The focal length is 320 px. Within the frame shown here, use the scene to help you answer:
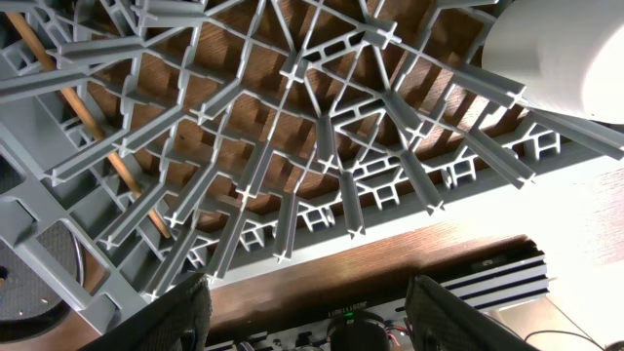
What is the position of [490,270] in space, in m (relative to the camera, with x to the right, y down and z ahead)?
(0.182, 0.096, 0.315)

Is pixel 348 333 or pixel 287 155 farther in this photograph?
pixel 348 333

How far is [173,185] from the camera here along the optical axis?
290 mm

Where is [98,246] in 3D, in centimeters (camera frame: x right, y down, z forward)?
(-17.6, 6.0, 26.3)

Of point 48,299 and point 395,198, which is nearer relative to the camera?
point 395,198

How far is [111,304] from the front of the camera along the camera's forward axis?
257 millimetres

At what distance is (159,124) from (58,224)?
0.109 meters

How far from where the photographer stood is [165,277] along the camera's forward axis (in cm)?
24.9

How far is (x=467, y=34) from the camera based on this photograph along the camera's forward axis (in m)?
0.229

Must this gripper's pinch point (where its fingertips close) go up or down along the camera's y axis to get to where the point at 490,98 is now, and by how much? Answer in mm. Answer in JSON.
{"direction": "up", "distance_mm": 79}

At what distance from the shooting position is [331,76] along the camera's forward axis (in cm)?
23.5

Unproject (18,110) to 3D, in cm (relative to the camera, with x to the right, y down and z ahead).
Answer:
(-21.5, -4.7, 23.2)

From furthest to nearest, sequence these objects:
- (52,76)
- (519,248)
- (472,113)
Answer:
(519,248), (472,113), (52,76)

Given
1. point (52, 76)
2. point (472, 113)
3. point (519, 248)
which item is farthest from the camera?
point (519, 248)

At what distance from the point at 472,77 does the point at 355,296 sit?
0.852 feet

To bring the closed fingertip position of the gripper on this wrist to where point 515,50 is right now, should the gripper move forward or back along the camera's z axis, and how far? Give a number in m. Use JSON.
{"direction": "forward", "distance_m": 0.084}

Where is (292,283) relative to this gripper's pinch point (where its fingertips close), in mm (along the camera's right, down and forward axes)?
(-18, 86, 258)

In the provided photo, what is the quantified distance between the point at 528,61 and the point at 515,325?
0.335 metres

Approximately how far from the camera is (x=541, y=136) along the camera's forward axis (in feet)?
0.838

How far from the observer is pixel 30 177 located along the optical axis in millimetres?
226

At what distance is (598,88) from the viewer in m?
0.140

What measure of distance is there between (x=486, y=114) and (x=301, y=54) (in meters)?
0.151

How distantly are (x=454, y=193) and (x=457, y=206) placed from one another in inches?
0.43

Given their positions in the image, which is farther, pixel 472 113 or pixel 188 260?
pixel 188 260

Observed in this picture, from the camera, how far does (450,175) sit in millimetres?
272

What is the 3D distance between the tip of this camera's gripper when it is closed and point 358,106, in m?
0.179
